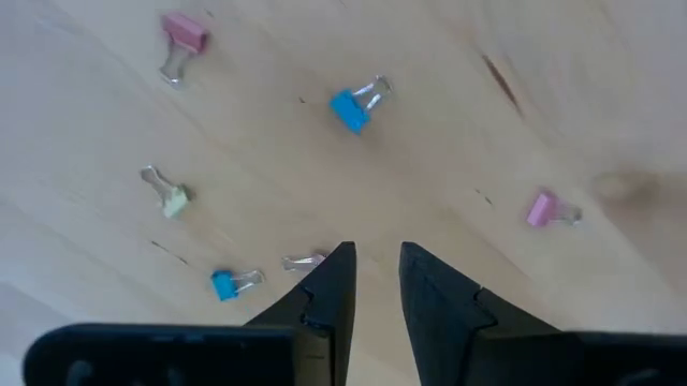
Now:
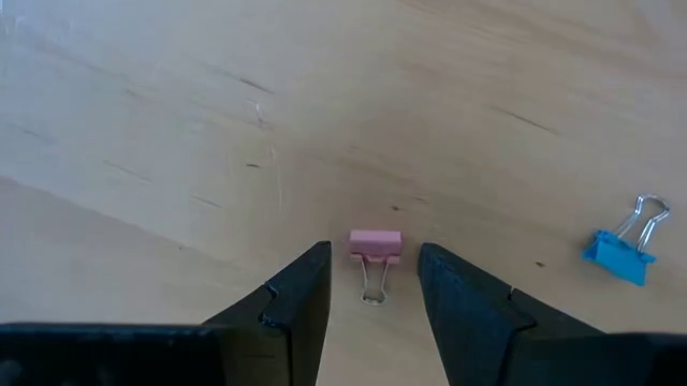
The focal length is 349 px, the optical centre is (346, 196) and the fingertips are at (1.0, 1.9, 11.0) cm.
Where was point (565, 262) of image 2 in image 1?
[318, 104]
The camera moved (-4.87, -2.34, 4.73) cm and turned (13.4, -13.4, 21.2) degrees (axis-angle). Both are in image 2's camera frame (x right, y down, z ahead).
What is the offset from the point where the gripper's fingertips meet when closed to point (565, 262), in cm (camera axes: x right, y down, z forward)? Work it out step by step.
Same point in image 1: (318, 104)
Lens distortion: small
Corrected for the turn = (318, 104) rotated by (-13.4, 13.4, -21.2) degrees = (382, 187)
Parallax in x = 382 - 565 = -183 px
Pixels from centre = 382 - 346 = 36 px
Depth = (focal length * move right - pixels from centre * move ahead) / parallax = (349 * (-4.87) - 36 * 4.73) / (-183) = (-1699.63 - 170.28) / (-183) = -1869.91 / (-183) = 10.2 cm
Right of the camera = (x - centre x) * depth / focal length = (565 - 346) * 10.2 / 349 = 6.4 cm
Down from the camera = (y - centre y) * depth / focal length = (262 - 196) * 10.2 / 349 = 1.9 cm
Offset = (right, down, depth) - fingertips = (6.4, 1.9, 10.2) - (1.0, 1.9, 11.0) = (5.4, 0.0, -0.8) cm
Between the fingers? no
